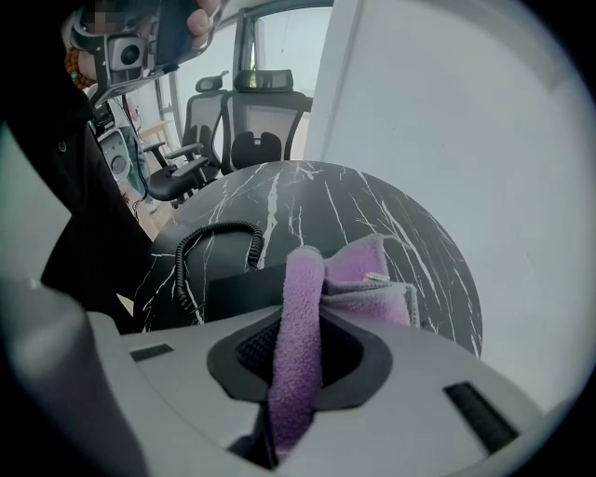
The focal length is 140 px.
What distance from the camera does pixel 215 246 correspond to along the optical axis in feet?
0.702

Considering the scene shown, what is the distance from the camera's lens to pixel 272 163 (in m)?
0.428

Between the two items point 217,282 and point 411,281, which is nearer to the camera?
point 217,282

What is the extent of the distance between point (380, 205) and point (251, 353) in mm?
417

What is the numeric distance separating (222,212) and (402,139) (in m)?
0.744

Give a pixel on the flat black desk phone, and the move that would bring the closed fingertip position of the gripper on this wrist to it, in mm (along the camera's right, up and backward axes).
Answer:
[233, 282], offset (-70, 2, -37)

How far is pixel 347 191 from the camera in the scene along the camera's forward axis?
376 millimetres

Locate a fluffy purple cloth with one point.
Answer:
[358,279]

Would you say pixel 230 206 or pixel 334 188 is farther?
pixel 334 188

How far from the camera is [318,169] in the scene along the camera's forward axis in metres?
0.444

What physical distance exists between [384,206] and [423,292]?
244 millimetres

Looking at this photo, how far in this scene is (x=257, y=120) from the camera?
2.179 feet

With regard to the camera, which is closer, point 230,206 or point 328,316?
point 328,316

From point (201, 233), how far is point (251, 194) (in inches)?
5.74

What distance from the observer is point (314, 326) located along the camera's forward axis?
8.2 centimetres

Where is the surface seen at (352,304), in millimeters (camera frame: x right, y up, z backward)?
(39, -51, -98)

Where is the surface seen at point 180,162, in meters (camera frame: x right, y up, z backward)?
(-0.881, 0.541, -0.756)

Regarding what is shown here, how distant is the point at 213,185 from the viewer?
315mm

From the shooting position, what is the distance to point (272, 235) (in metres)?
0.246
